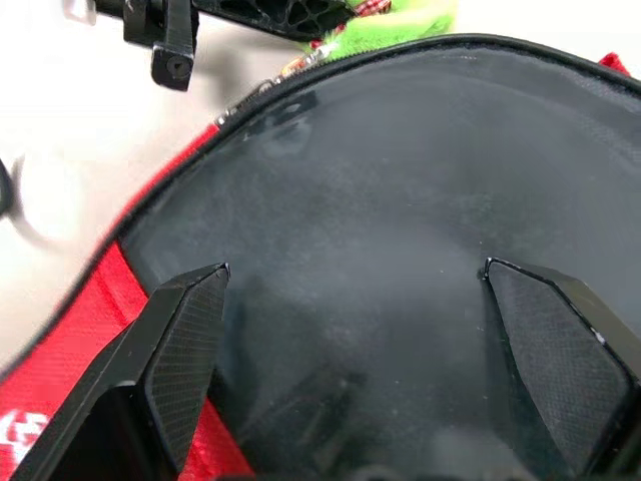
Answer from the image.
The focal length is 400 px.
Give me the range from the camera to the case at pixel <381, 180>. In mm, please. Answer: 120 millimeters.
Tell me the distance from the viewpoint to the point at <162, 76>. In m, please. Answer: 0.134 meters.
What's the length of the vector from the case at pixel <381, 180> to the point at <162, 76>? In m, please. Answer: 0.083 meters.
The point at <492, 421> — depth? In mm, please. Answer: 91 millimeters.
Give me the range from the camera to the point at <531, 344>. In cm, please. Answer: 8.3 centimeters.
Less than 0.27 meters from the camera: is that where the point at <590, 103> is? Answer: Yep.
